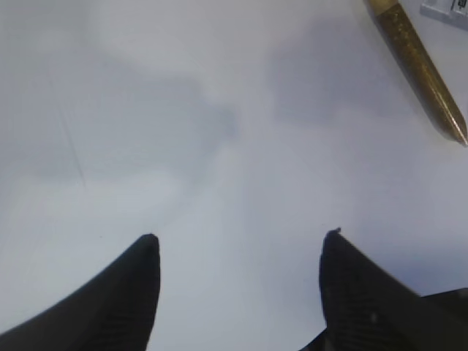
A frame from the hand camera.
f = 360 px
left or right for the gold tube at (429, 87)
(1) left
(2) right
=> (2)
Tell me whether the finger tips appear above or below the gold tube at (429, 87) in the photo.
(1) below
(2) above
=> (1)
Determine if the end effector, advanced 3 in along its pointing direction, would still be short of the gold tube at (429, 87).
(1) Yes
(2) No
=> (1)
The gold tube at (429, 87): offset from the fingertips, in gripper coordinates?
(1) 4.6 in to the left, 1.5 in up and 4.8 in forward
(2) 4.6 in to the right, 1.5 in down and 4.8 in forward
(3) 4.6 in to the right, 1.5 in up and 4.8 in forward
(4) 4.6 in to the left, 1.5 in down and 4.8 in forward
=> (3)
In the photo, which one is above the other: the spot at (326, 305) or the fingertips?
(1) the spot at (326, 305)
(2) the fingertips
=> (2)
